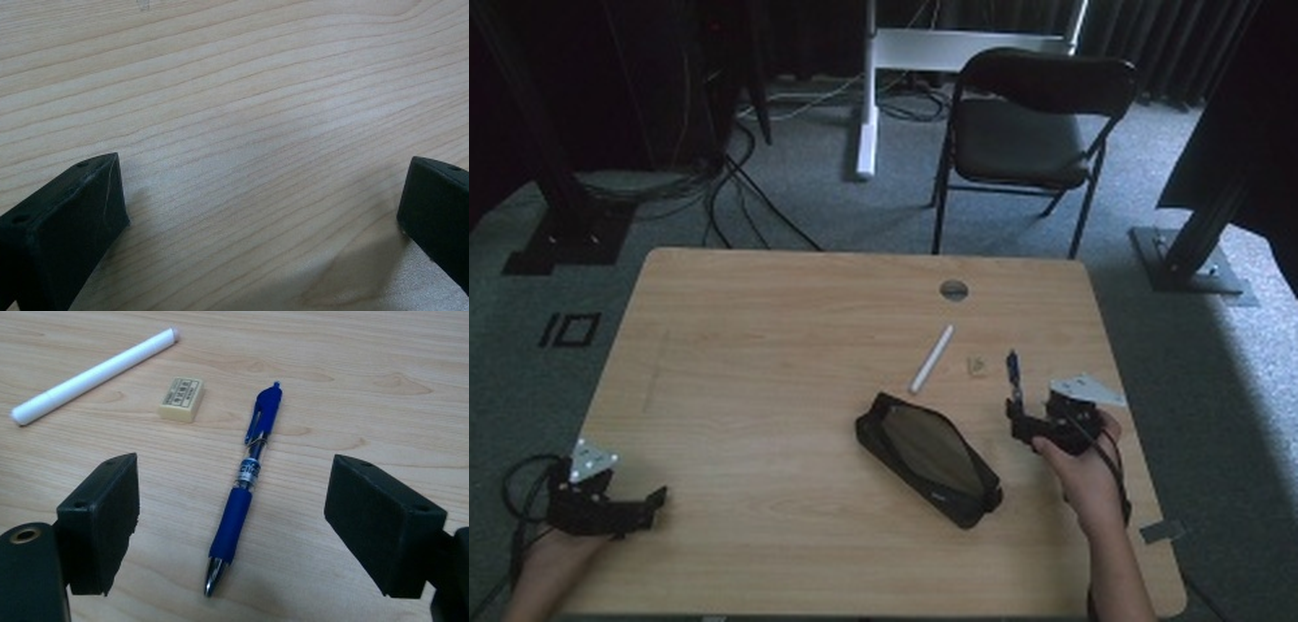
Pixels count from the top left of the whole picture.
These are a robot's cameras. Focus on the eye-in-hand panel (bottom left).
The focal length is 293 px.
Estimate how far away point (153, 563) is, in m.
0.141
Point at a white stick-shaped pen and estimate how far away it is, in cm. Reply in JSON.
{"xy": [94, 375], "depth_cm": 21.7}
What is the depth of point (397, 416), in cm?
19.3
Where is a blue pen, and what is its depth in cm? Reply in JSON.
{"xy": [249, 482], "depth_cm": 15.4}
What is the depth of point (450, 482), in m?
0.161
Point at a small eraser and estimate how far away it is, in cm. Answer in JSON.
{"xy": [182, 400], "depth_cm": 19.2}
